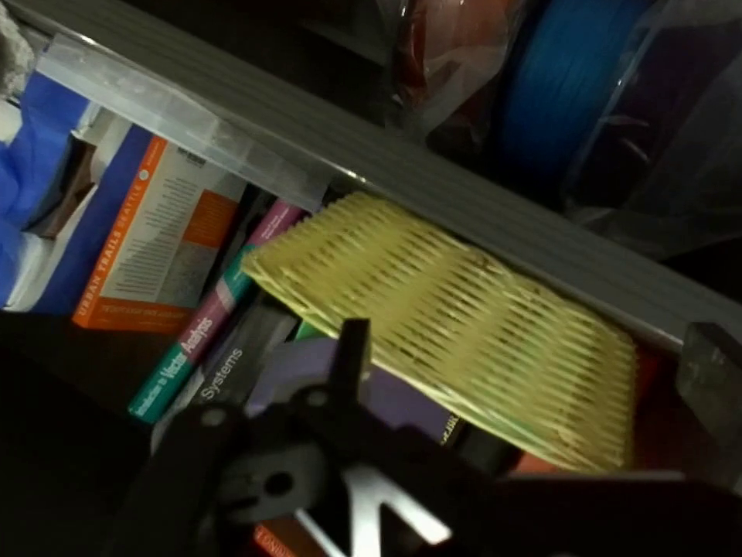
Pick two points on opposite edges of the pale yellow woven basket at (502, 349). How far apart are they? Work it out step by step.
Actual size ≈ 18.6 cm
Edge pixels: (287, 232), (631, 422)
Size in the image = √((631 - 287)² + (422 - 232)²) = 393 px
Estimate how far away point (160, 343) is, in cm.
61.9
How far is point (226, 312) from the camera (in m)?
0.45
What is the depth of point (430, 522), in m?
0.08
